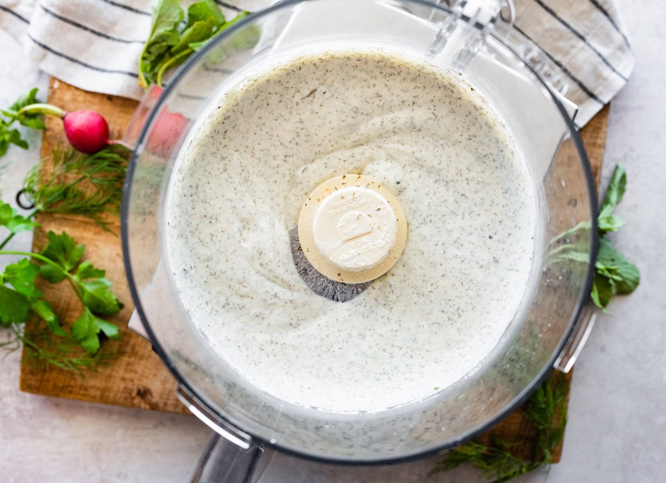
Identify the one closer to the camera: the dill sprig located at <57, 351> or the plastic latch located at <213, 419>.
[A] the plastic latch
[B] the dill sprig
A

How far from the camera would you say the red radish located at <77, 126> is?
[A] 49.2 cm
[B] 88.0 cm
A

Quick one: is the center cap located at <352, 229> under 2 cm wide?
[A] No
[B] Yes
A

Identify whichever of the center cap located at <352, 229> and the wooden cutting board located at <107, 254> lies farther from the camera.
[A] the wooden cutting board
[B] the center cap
A

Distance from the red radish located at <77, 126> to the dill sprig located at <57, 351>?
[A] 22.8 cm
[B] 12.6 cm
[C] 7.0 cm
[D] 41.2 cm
B

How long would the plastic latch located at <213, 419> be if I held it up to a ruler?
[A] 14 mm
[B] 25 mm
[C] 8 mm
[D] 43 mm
D

